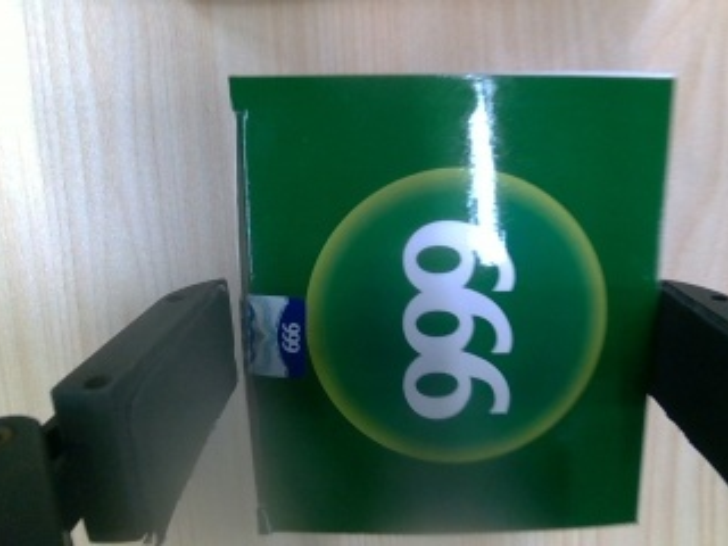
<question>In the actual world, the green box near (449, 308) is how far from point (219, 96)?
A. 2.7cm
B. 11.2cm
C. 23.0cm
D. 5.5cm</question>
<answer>B. 11.2cm</answer>
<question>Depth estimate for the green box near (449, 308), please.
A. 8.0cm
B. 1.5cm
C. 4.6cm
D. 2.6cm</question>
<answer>A. 8.0cm</answer>
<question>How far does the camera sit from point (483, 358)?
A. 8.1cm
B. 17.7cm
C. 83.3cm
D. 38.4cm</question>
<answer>A. 8.1cm</answer>
